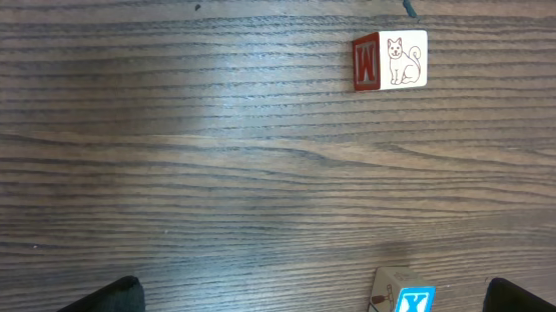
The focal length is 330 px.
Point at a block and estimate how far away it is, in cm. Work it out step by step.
Pixel: (389, 51)
Edges: (353, 61), (427, 58)
Span in pixels = √((427 - 353)² + (61 - 58)²) = 74 px
Real span ≈ 4.2 cm
Distance = focal length × real span / span in pixels = 330 × 4.2 / 74 = 18.7 cm
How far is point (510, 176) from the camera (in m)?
0.27
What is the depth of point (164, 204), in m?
0.18
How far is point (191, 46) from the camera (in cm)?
16.6
